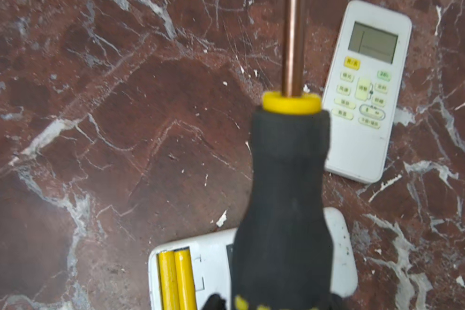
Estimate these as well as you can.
**Question:** When listing objects in order starting from the image's left edge, does the yellow battery located at x=164, y=258 come before or after the gripper?
**Answer:** before

**Question:** In the camera image, does the yellow battery located at x=164, y=258 fail to be on the gripper's right?
**Answer:** yes

**Question:** Cropping away the half of the image without the white remote control, which half would be kept, right or left?
**Answer:** right

**Question:** Reading the picture as a north-up map, is the yellow battery located at x=164, y=258 further north than the white remote control?
**Answer:** no

**Question:** Which way, right or left, is the correct direction to pan the camera to centre the white remote control?
**Answer:** right

